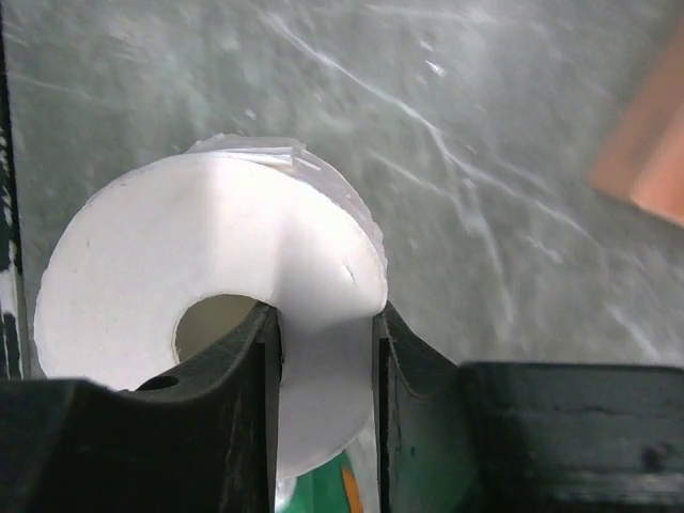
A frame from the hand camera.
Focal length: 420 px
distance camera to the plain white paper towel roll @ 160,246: 12 cm
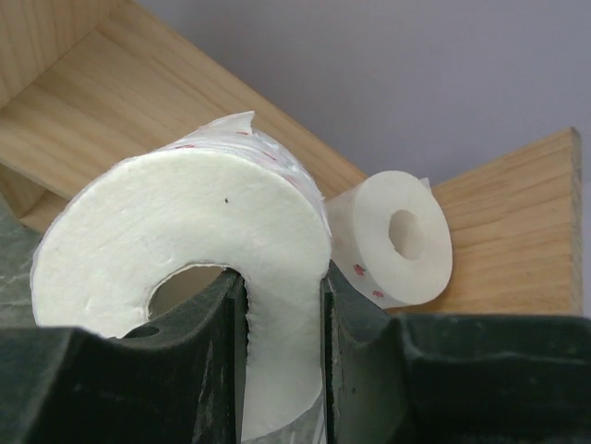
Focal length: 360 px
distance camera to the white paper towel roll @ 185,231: 11 cm
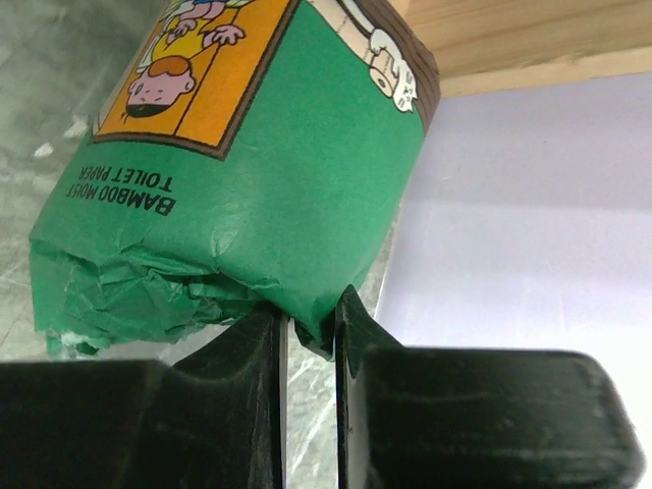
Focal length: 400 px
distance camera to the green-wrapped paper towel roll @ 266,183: 11 cm
